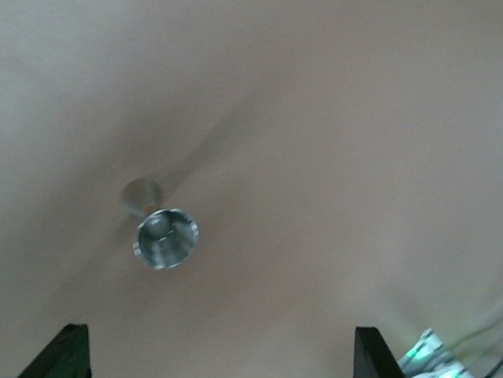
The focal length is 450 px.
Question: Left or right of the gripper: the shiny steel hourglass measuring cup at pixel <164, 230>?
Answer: Left.

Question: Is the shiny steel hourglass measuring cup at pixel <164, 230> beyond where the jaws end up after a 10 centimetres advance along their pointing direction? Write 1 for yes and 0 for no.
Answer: 1

